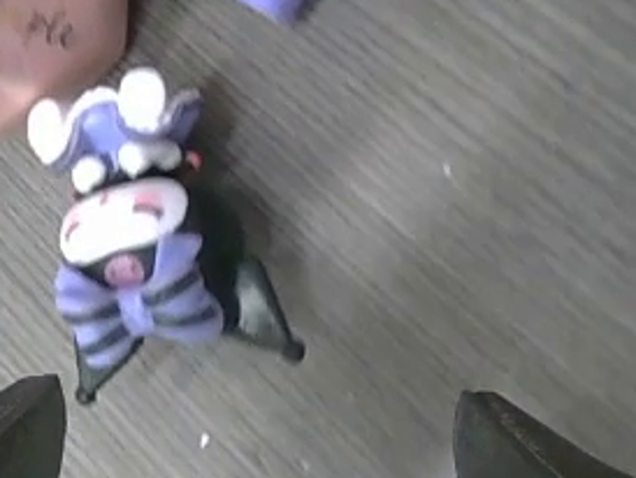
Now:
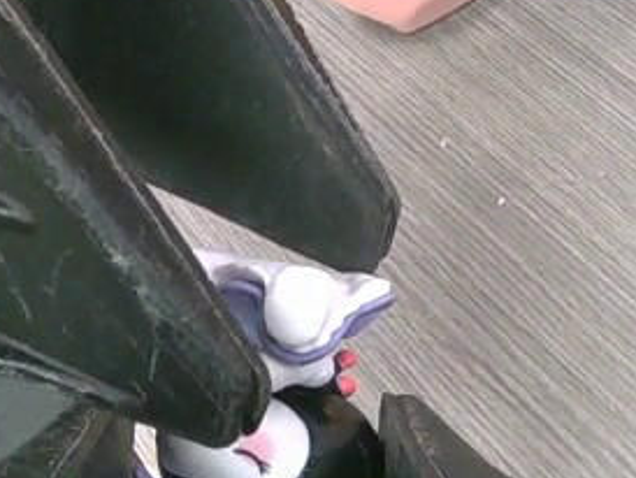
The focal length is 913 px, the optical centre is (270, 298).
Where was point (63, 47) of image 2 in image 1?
out of view
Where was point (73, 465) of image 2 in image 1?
on the gripper
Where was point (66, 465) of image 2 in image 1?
on the gripper
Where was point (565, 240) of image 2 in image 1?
out of view
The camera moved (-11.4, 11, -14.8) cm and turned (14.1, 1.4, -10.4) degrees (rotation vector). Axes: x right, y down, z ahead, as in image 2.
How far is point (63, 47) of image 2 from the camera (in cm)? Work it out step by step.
Same point in image 1: out of view, so can't triangulate
Depth by eye: about 15.5 cm
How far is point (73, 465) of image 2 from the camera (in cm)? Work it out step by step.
Same point in image 1: it moves with the camera, so can't triangulate
Depth by eye: about 10.4 cm
